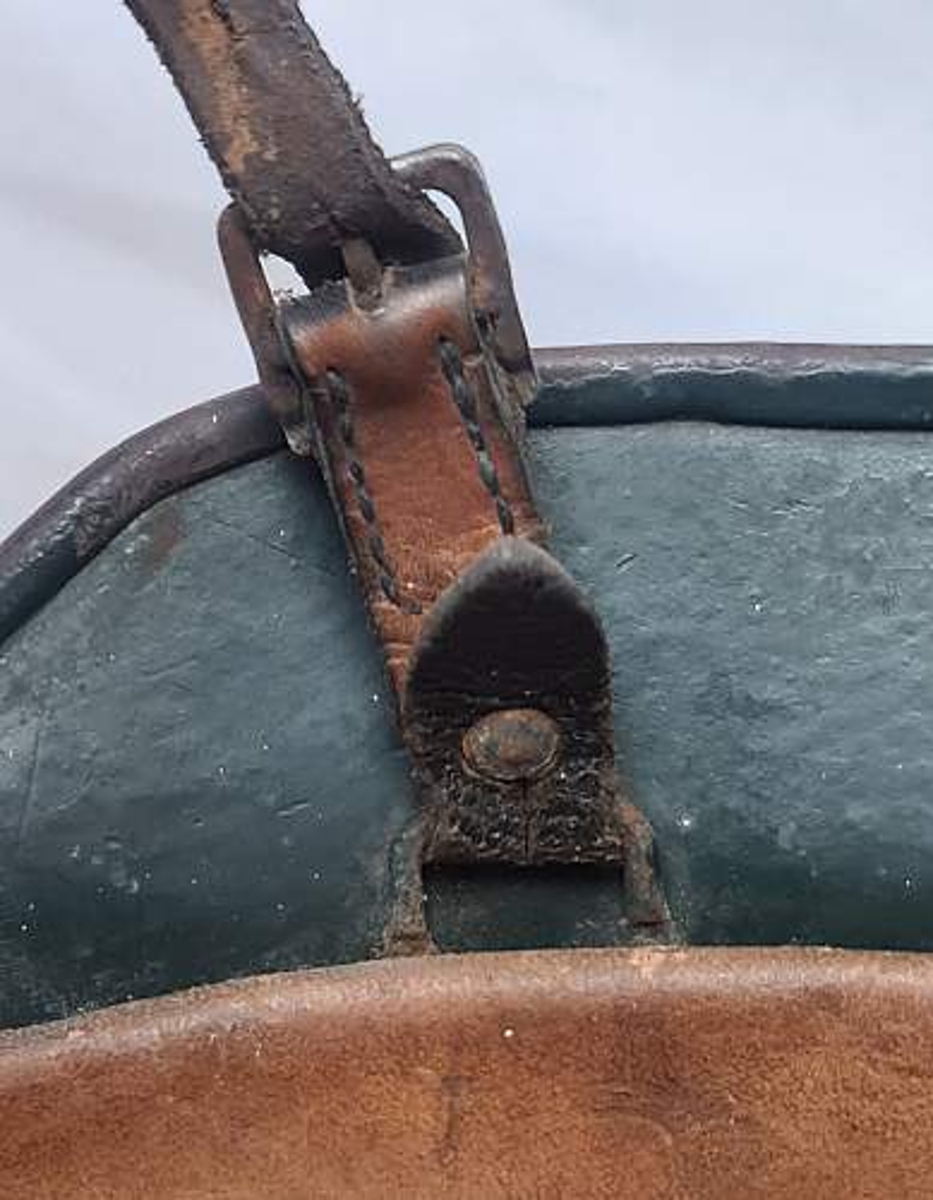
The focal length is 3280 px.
Give the 3D distance separating the metal buckle at <365, 282> and pixel <639, 870>.
Answer: 2.9 inches
Give the depth of the metal hardware at <512, 745> relative to the camera.
Answer: 14.0 inches
Give the depth of the metal buckle relative to the camera.
Answer: 14.7 inches
Using depth, how far is the brown leather strap at <411, 442> from the stitching at <363, 493>?
Answer: 0.3 inches
How far off is the dark leather tab at <545, 692> from whoever took this picture?
Answer: 14.0 inches
